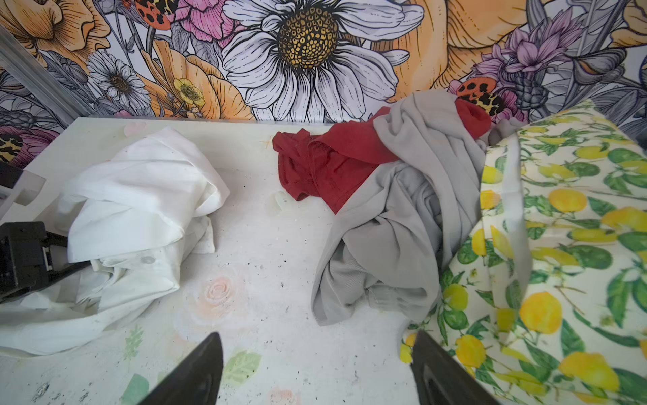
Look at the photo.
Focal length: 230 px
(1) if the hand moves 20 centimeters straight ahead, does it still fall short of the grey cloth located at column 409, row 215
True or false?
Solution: False
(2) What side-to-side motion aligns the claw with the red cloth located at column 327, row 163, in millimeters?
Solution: Right: 19 millimeters
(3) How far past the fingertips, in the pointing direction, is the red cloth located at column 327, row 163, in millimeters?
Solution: ~285 millimeters
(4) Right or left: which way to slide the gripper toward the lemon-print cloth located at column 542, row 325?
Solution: Right
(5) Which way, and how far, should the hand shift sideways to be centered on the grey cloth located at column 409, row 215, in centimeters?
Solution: Right: 9.4 centimeters
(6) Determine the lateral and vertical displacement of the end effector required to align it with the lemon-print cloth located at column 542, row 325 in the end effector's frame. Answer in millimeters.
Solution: Right: 139 millimeters, then down: 31 millimeters
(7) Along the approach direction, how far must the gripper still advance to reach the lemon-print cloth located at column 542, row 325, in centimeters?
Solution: ~3.1 centimeters
